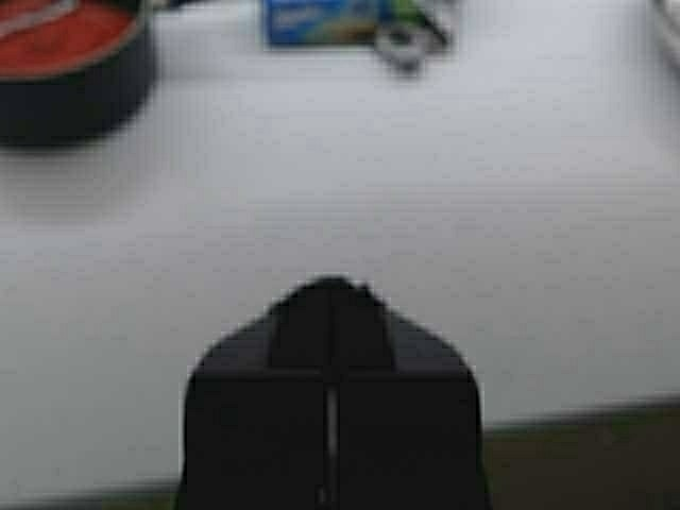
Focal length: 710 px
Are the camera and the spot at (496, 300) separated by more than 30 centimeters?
yes
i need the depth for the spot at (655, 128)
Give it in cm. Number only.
80.6
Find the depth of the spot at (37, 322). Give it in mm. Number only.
613
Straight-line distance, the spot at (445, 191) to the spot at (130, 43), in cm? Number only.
34.5
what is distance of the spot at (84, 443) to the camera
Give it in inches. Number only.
22.0
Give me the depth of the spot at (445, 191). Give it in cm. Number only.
72.7
